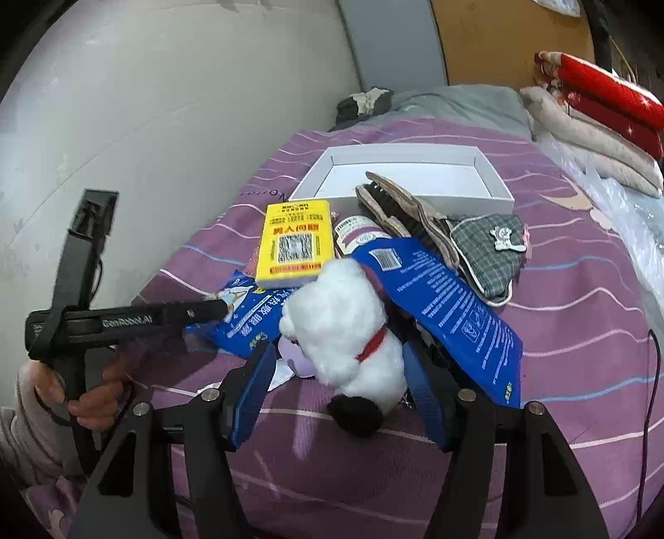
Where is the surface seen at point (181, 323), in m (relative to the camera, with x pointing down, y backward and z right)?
(0.032, -0.151, -0.108)

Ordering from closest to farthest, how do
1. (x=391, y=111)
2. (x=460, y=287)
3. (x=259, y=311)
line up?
(x=460, y=287) → (x=259, y=311) → (x=391, y=111)

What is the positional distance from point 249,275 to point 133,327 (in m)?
0.129

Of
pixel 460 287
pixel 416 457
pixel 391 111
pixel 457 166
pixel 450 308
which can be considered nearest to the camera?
pixel 416 457

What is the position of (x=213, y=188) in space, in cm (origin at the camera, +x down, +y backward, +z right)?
(-20.6, -51.2, -28.6)

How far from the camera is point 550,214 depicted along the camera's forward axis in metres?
0.224

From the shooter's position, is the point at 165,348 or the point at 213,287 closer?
the point at 165,348

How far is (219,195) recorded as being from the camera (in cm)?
53.2

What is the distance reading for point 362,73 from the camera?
3.113 ft

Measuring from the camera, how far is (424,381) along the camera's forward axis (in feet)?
0.271

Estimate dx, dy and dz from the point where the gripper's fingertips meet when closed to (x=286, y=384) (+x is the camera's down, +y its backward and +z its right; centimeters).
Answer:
(2.8, -1.3, -3.2)

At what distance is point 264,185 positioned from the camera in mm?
405

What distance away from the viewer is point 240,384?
0.078 m

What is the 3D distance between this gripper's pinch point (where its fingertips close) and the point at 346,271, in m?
0.043

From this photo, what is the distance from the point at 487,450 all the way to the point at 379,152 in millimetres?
442

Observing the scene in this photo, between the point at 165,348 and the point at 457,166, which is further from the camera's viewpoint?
the point at 457,166

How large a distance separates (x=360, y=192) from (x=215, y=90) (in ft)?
1.647

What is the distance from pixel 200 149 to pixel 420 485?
0.629 meters

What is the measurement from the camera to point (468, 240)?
0.625 ft

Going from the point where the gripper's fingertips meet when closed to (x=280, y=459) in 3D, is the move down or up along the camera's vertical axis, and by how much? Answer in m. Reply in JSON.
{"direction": "down", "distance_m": 0.055}

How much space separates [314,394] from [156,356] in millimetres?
179

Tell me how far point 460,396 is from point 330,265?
3.01 inches

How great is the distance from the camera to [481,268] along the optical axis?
6.57 inches

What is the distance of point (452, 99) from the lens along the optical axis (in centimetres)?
64.8

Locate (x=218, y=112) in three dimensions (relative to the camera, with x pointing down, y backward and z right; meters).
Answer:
(-0.389, -0.459, -0.280)

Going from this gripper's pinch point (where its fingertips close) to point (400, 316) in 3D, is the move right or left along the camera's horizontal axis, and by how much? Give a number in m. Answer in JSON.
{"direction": "right", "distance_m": 0.030}

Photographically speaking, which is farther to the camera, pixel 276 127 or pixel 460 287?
pixel 276 127
